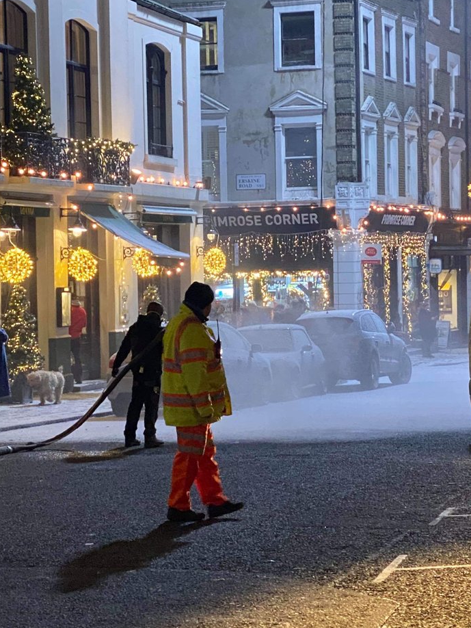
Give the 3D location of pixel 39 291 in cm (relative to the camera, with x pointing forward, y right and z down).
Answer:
(2681, -370, -43)

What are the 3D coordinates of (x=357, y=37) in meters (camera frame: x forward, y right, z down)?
(40.61, 3.48, -7.89)

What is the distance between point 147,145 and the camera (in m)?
30.7

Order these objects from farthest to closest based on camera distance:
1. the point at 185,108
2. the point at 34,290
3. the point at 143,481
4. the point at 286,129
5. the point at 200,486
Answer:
the point at 286,129
the point at 185,108
the point at 34,290
the point at 143,481
the point at 200,486

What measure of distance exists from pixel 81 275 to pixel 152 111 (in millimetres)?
6065

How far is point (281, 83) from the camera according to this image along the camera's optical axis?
4106cm

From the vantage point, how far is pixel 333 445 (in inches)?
616

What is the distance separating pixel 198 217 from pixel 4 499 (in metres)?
21.3

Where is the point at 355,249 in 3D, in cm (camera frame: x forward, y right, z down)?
(4114, 349, -188)

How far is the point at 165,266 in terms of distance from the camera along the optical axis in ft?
104

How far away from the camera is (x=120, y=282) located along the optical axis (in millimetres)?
28988

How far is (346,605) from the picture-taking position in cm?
744

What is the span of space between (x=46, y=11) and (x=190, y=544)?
1911 cm

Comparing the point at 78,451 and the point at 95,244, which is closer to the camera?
the point at 78,451

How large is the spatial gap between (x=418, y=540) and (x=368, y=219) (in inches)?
1270

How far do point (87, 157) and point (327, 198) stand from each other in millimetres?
14747

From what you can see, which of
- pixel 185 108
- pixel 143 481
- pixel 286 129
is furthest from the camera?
pixel 286 129

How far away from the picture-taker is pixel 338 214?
134ft

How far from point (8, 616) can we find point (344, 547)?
8.22ft

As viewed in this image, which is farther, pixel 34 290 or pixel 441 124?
pixel 441 124

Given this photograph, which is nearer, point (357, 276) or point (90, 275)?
point (90, 275)

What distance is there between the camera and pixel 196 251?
33.0 metres

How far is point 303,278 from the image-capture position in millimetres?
42276
